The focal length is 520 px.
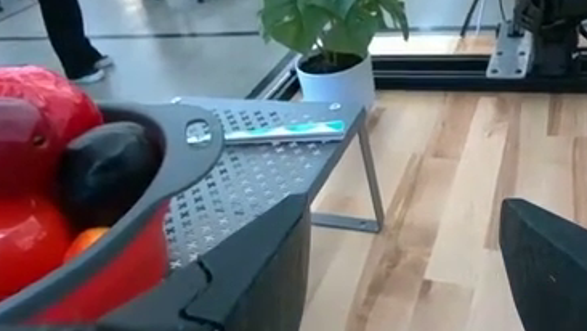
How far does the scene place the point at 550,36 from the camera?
586 millimetres

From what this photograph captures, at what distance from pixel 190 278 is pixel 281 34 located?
0.501m

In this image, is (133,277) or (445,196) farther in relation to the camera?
(445,196)

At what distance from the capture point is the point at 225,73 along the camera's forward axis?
3.047 metres

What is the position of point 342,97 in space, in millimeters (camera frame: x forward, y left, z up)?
(633, -61, 84)

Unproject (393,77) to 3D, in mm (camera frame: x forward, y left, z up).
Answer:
(715, -142, 123)

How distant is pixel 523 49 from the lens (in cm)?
66.3

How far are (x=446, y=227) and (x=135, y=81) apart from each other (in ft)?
9.938

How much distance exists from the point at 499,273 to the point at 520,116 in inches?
9.70

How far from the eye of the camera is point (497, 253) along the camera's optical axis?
1.452 feet

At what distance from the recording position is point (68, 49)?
323.1 cm

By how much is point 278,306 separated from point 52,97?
0.235 meters

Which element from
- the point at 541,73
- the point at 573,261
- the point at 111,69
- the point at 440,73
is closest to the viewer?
the point at 573,261

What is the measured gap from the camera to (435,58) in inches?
28.60

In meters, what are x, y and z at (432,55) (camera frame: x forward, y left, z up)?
(0.737, -0.204, 0.161)

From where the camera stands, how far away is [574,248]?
0.250 feet

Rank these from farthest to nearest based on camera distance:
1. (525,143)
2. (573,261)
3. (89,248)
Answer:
1. (525,143)
2. (89,248)
3. (573,261)

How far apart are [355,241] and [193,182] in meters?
0.277

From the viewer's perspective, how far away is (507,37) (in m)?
0.693

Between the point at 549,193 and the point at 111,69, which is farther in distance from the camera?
the point at 111,69

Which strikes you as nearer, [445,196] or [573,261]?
[573,261]

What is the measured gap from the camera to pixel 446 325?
0.400 m

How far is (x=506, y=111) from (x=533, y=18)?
0.116m
